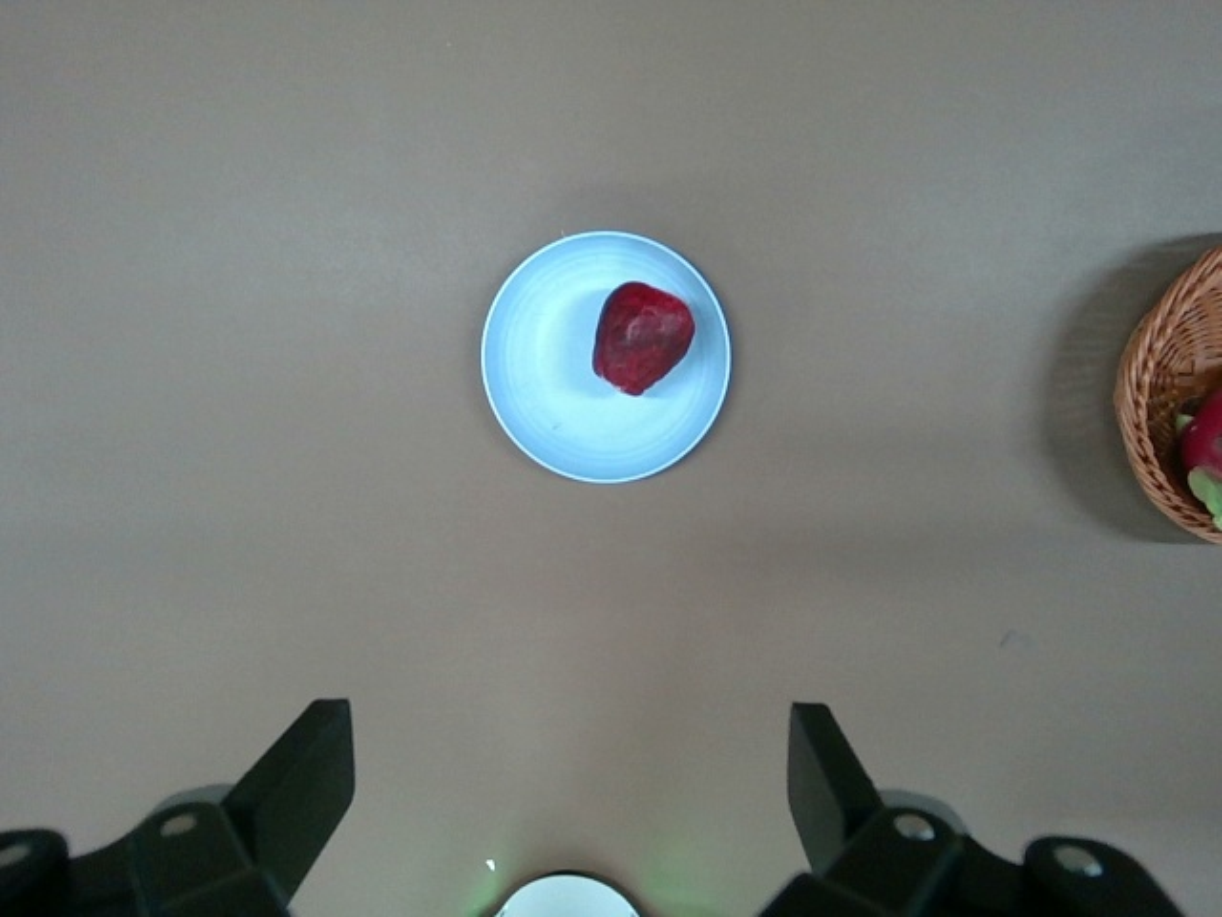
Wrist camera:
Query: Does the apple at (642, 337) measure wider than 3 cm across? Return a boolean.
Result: True
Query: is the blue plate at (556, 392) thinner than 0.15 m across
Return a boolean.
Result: False
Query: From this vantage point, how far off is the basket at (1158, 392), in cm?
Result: 57 cm
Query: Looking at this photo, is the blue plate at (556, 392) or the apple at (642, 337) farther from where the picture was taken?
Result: The blue plate
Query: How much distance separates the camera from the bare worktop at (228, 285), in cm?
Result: 61 cm
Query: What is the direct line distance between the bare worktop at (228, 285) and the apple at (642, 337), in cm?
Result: 36 cm
